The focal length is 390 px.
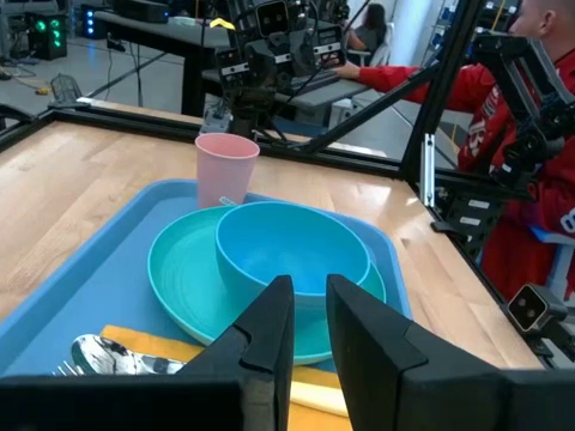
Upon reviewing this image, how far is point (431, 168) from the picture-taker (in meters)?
0.788

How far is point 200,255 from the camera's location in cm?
44.2

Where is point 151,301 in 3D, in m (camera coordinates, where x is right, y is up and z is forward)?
(-0.139, -0.087, 0.388)

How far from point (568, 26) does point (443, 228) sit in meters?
0.547

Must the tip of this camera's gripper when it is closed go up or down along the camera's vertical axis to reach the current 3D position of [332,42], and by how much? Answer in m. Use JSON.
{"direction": "up", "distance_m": 0.263}

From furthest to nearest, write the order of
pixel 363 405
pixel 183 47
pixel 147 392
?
pixel 183 47 → pixel 363 405 → pixel 147 392

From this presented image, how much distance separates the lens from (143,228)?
1.618 feet

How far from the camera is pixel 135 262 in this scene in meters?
0.433

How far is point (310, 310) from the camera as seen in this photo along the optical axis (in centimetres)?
33.3

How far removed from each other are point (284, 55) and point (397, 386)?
0.533m

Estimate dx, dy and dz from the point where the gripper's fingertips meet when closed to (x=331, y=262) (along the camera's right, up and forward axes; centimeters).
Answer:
(4.2, -3.2, 32.0)

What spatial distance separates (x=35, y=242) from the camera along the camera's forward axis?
1.413 ft

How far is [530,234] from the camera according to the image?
0.932 metres

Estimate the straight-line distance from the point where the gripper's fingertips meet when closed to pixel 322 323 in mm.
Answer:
271

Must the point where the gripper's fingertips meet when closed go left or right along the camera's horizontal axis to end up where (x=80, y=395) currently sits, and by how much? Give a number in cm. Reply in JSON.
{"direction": "left", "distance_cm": 2.4}

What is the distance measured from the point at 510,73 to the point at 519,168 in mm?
203

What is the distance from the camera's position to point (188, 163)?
70.2 cm

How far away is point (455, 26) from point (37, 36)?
5161mm

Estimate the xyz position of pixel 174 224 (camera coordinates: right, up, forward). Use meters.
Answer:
(-0.131, -0.010, 0.444)

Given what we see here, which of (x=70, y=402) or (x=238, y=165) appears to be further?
(x=238, y=165)

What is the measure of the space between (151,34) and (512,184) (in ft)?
3.555

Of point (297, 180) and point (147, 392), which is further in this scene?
point (297, 180)

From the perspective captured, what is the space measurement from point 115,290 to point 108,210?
6.54 inches

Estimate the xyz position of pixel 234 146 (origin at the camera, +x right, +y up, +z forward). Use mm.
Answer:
(-73, 94, 530)

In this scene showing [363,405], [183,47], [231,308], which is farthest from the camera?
[183,47]

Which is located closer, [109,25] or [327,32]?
[327,32]

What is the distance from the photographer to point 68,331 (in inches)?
13.21
